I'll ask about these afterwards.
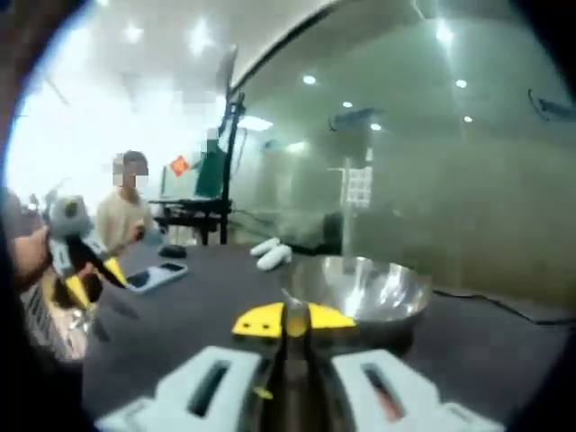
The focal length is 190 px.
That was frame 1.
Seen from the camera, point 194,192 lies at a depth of 68.2 cm.
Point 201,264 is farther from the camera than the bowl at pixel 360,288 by 18.3 cm.
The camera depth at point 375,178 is 56.4 cm.
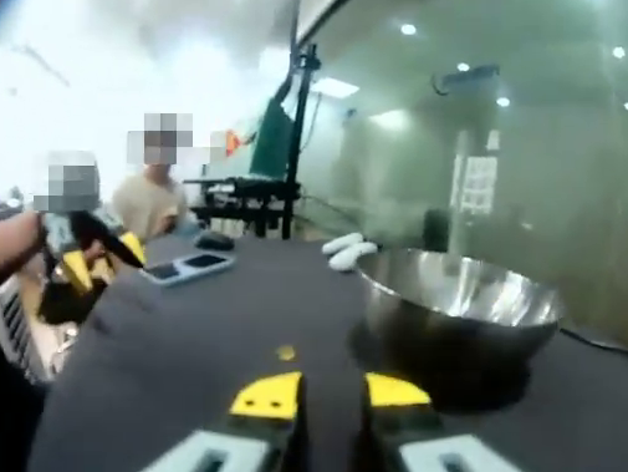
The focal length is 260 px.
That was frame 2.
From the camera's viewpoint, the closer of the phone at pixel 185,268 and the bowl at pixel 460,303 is the bowl.
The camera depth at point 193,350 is 20.5 cm.
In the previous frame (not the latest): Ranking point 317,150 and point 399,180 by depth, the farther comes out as point 317,150.
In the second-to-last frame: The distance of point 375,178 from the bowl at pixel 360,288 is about 40.4 cm.
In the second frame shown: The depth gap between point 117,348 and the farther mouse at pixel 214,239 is 39.8 cm.
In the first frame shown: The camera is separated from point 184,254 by 49.3 cm.
